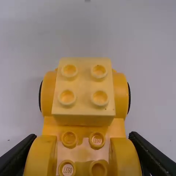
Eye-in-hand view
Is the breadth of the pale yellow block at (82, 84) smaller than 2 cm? no
